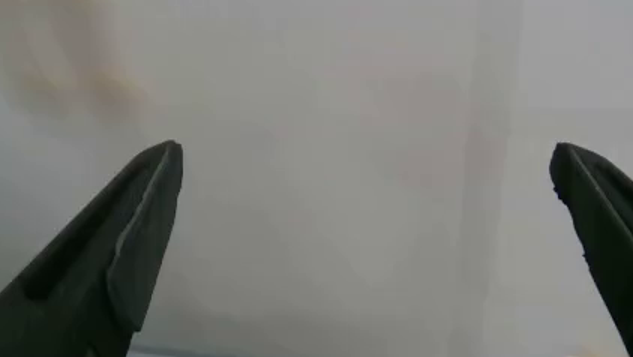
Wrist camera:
**Question:** Please determine how far apart the spot at pixel (216,80) and the spot at pixel (201,350) are. Answer in cm.
**Answer:** 55.6 centimetres

**Question:** Is the spot at pixel (276,296) further away from the camera than the spot at pixel (521,266)? Reply YES or NO.
**Answer:** YES

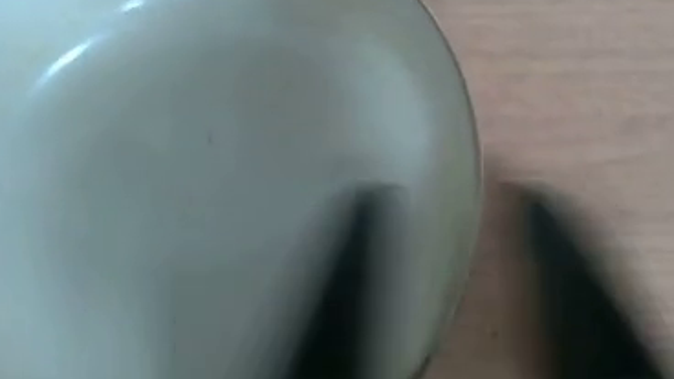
**Question:** Please determine how far apart the spot at pixel (453,59) and the spot at pixel (165,248) are. Answer in cm.
**Answer:** 8.5 centimetres

**Question:** Is the spot at pixel (632,233) further away from the camera than the spot at pixel (165,248)? Reply YES or NO.
**Answer:** NO

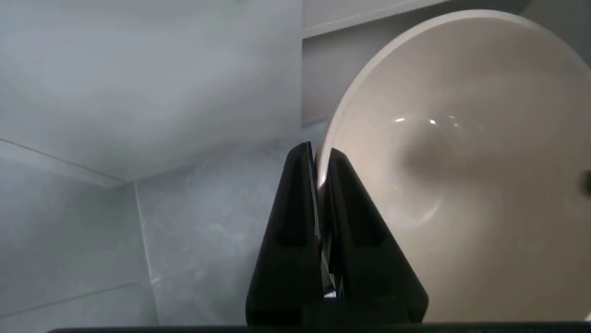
**Question:** Please determine how far apart the spot at pixel (103,238) and the spot at pixel (531,67) are. Answer in cm.
**Answer:** 66.7 centimetres

**Question:** Is the spot at pixel (59,131) further away from the camera than the spot at pixel (103,238)? Reply YES or NO.
**Answer:** NO

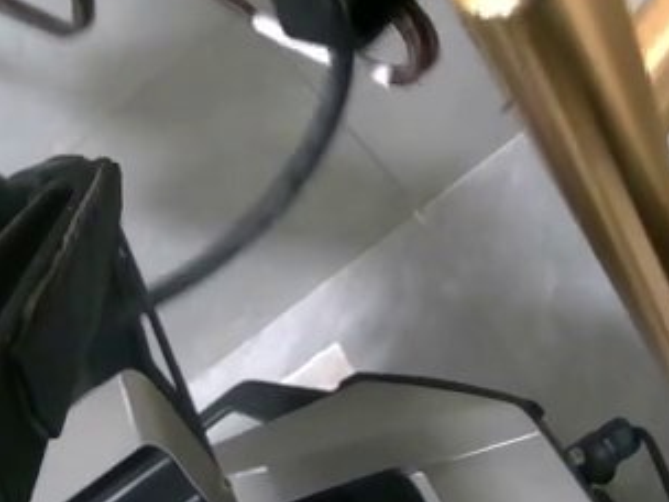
**Question:** Please determine how far apart the spot at pixel (632,404) and the spot at pixel (51,75) are. Answer in cm.
**Answer:** 60.7 centimetres

**Question:** Is the spot at pixel (399,157) further away from the camera than the spot at pixel (632,404)? Reply YES or NO.
**Answer:** YES

